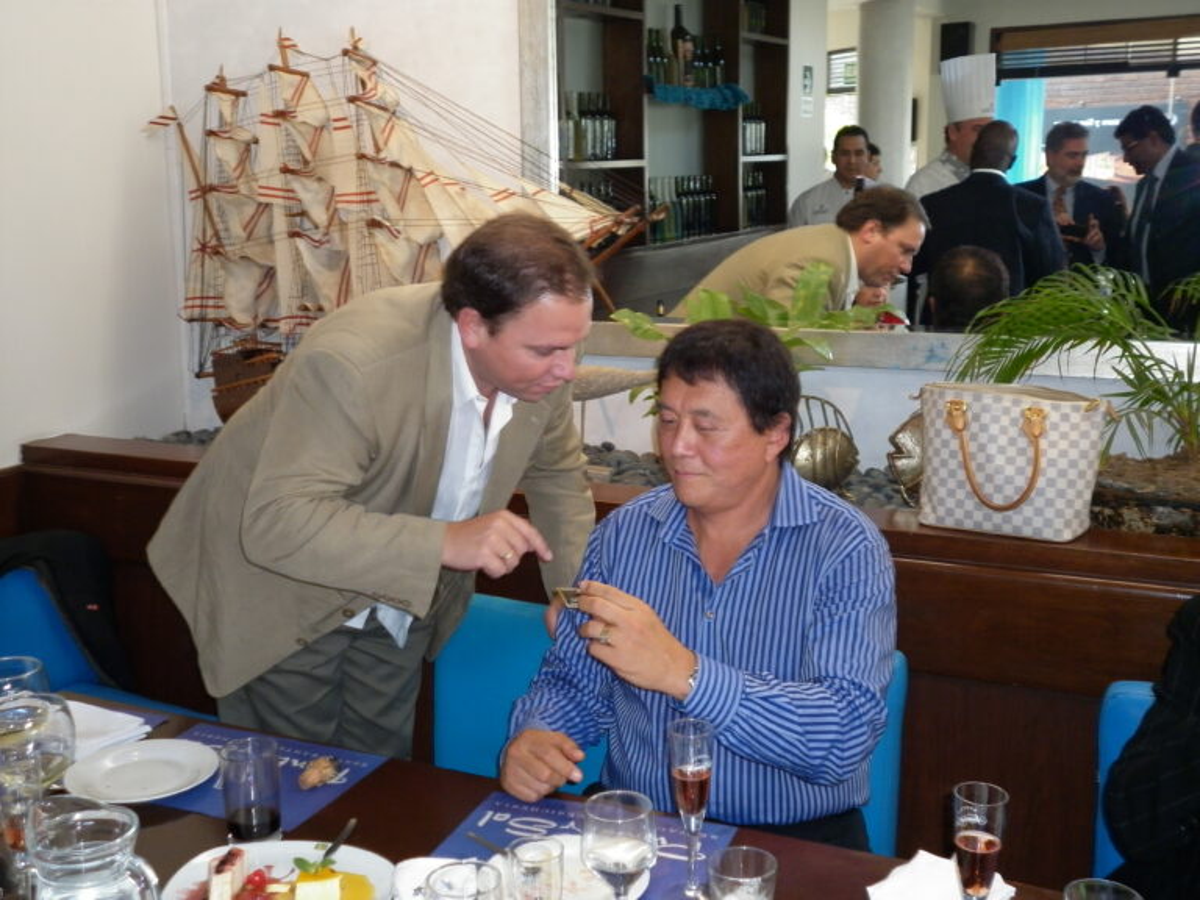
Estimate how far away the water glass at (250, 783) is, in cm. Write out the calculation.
Opposite edges: (250, 736), (253, 842)
Actual span ≈ 14.2 cm
Apparent span = √((253 - 250)² + (842 - 736)²) = 106 px
Focal length ≈ 1350 px
Distance = focal length × actual span / apparent span = 1350 × 14.2 / 106 = 180.8 cm
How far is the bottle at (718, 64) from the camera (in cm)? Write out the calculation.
Opposite edges: (718, 39), (720, 84)
Actual span ≈ 24.6 cm
Apparent span = √((720 - 718)² + (84 - 39)²) = 45 px
Distance = focal length × actual span / apparent span = 1350 × 24.6 / 45 = 738.0 cm
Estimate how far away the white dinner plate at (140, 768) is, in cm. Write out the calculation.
Opposite edges: (64, 787), (219, 757)
Actual span ≈ 23.4 cm
Apparent span = √((219 - 64)² + (787 - 757)²) = 158 px
Distance = focal length × actual span / apparent span = 1350 × 23.4 / 158 = 199.9 cm
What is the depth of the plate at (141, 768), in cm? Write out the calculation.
Opposite edges: (63, 785), (219, 757)
Actual span ≈ 23.4 cm
Apparent span = √((219 - 63)² + (785 - 757)²) = 158 px
Distance = focal length × actual span / apparent span = 1350 × 23.4 / 158 = 199.9 cm
